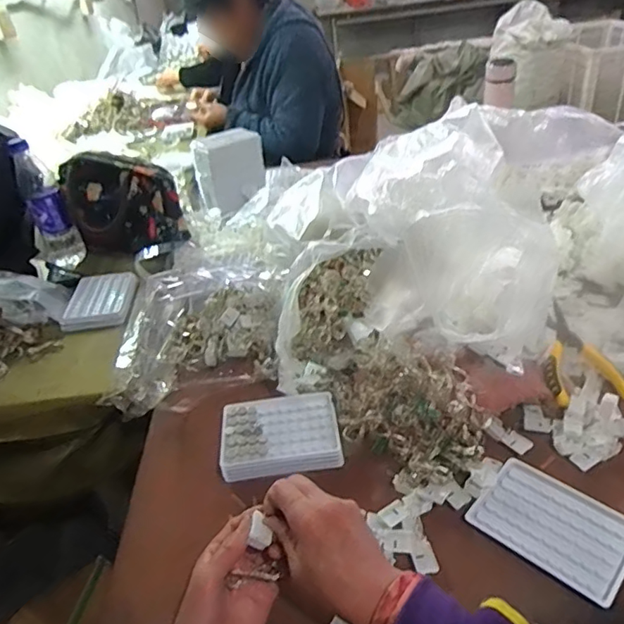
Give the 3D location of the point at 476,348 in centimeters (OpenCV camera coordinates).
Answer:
(19.7, 4.4, 63.5)

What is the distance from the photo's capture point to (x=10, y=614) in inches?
36.35

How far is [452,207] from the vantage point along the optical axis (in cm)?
55.1

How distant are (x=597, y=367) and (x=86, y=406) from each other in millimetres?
639

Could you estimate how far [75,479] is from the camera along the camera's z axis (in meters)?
0.792

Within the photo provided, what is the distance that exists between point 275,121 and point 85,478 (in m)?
1.109

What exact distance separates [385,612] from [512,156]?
1.007 m

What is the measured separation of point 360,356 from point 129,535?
323 millimetres

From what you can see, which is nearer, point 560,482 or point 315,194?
point 560,482

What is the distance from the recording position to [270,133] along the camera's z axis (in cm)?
153.7

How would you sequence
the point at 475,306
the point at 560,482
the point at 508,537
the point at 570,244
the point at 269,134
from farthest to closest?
the point at 269,134
the point at 570,244
the point at 475,306
the point at 560,482
the point at 508,537

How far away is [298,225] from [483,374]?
33.1 cm

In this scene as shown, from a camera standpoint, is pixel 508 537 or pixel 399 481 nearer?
pixel 508 537

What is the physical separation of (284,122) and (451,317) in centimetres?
104.9

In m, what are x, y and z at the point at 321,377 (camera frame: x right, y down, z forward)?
(0.012, 0.086, 0.692)

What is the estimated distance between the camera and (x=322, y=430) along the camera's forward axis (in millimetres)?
599

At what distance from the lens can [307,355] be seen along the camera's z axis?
731 mm

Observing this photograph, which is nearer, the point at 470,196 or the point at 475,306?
the point at 470,196

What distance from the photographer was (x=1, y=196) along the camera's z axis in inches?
37.08

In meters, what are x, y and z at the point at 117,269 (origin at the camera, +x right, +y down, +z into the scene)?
(-0.353, -0.077, 0.961)

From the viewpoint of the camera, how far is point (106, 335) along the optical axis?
802mm

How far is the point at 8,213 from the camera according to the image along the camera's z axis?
0.964m

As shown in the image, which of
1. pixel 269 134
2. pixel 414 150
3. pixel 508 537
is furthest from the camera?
pixel 269 134
